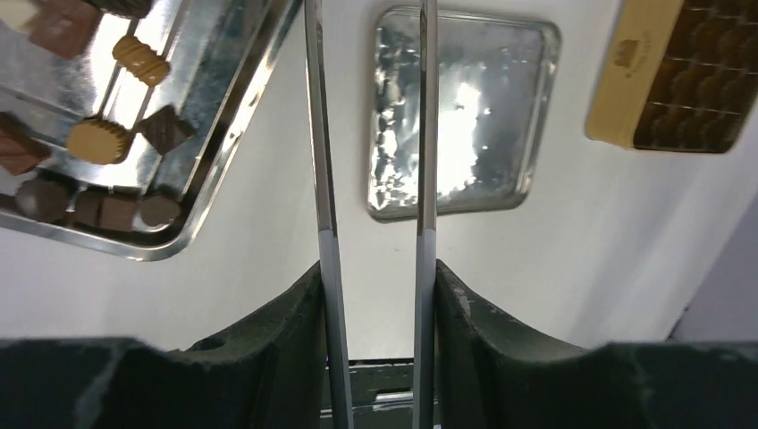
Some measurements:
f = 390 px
- Side offset from my fingertips to the chocolate located at [67, 20] (cm)?
- 18 cm left.
- How big is the gap between the gripper tips and the long tweezers located at [335, 341] (cm)?
- I'd put it at 4 cm.
- Is the chocolate located at [67, 20] still farther away than 8 cm along the line the tool tip is pointing? Return a boolean.
- True
